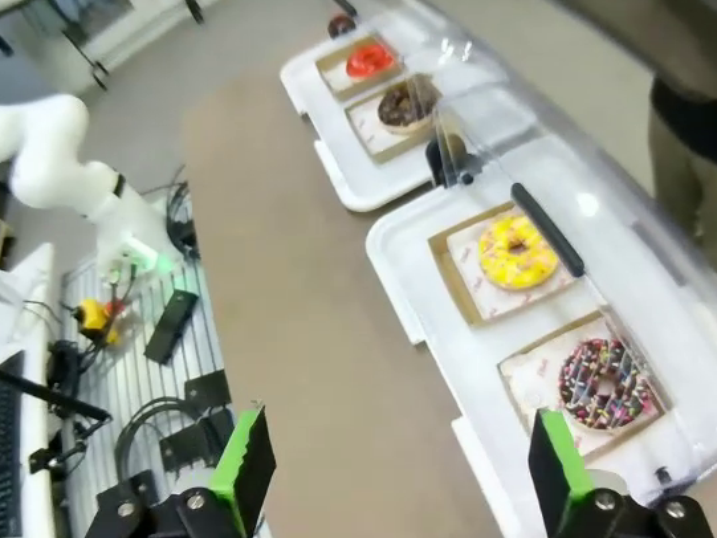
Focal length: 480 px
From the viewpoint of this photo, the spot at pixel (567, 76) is 72.4 in away.
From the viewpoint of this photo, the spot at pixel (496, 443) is 17.7 in away.
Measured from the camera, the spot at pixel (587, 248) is 13.2 in away.
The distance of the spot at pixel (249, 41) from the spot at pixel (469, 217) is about 95.0 in.
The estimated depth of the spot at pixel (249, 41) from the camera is 98.6 in.
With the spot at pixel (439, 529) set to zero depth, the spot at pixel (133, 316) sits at 20.0 in.
